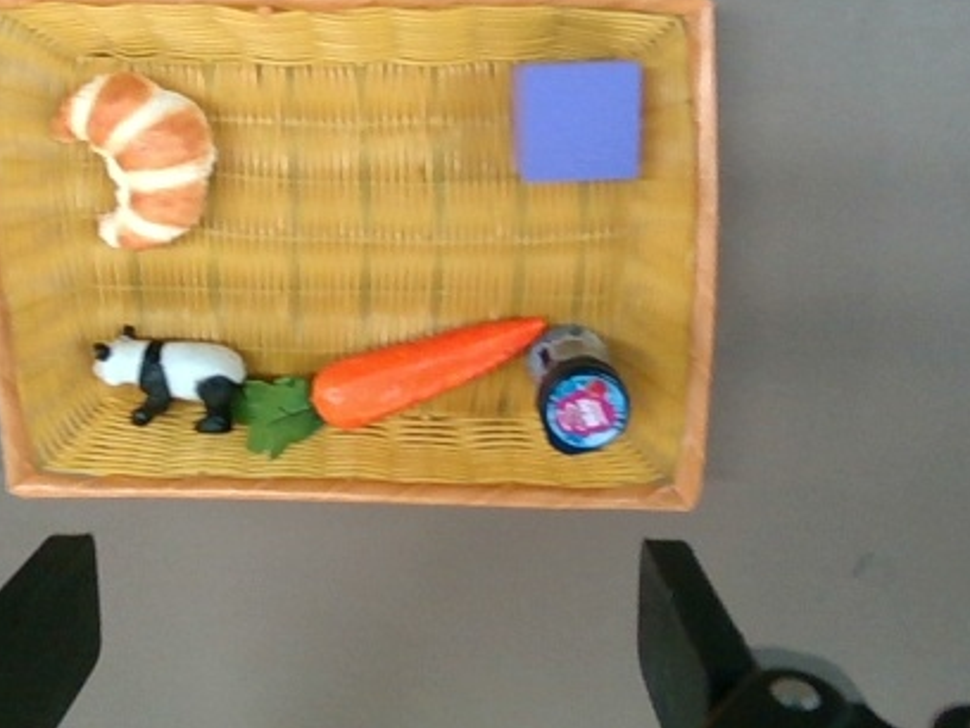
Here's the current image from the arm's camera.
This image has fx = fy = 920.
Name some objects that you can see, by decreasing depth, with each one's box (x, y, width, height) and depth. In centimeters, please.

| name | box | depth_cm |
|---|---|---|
| panda figurine | [93, 326, 154, 107] | 53.9 |
| orange carrot | [311, 319, 236, 109] | 53.3 |
| croissant | [52, 71, 164, 179] | 49.8 |
| small jar | [528, 324, 102, 130] | 48.1 |
| blue square block | [514, 62, 128, 121] | 47.8 |

